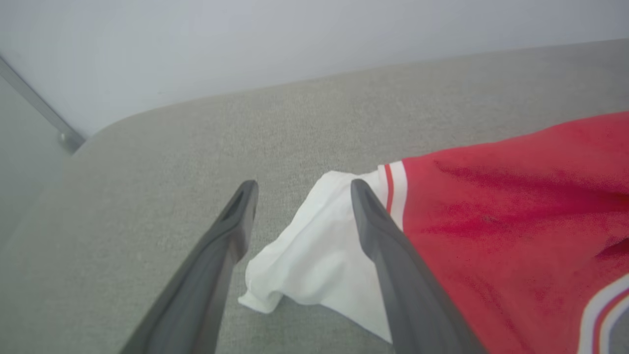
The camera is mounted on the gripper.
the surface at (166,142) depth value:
29.0 centimetres
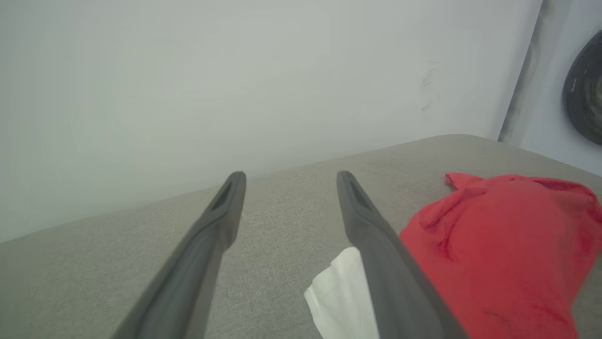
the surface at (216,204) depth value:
8.4 centimetres
